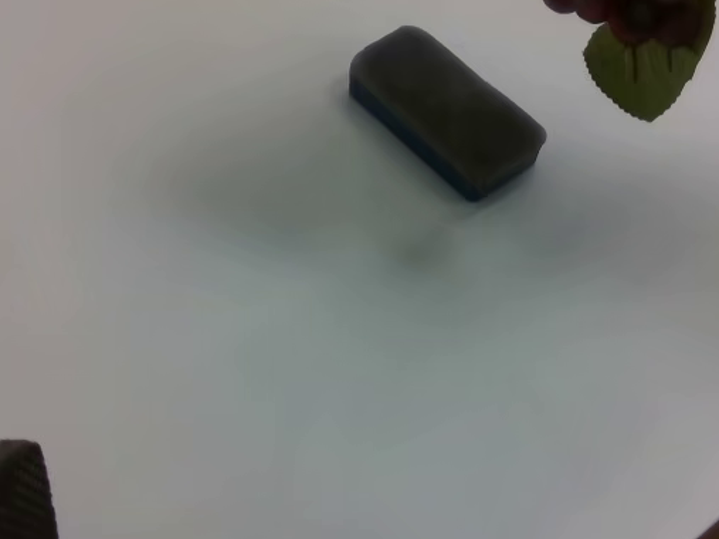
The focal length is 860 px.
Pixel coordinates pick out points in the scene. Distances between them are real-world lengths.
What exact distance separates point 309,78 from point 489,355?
8.12 inches

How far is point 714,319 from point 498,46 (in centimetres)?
22.0

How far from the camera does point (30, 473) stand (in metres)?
0.11

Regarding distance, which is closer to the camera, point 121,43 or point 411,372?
point 411,372

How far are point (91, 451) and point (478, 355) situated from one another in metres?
0.18

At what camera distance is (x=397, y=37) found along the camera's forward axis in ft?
1.68

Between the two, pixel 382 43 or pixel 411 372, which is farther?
pixel 382 43

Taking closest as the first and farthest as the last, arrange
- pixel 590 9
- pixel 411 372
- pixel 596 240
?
pixel 590 9
pixel 411 372
pixel 596 240

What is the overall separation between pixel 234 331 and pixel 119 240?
79 millimetres

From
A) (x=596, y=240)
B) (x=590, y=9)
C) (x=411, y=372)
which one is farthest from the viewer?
(x=596, y=240)

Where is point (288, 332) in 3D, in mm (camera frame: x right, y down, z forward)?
(-34, 30, 417)

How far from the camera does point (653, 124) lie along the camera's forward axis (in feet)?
1.71

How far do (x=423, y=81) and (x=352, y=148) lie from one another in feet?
0.18

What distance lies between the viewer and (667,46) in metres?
0.35

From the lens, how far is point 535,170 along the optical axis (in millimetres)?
491

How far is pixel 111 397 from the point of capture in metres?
0.39

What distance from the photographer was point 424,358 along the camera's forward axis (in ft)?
1.36

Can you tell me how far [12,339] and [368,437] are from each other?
169mm

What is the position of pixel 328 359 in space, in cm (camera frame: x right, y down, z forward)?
(-1.5, 4.3, 41.0)

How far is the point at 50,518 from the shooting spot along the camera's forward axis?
4.74 inches

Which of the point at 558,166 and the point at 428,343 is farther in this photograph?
the point at 558,166

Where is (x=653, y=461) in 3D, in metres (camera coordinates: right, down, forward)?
(0.134, 0.088, 0.393)

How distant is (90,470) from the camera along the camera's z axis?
1.214ft
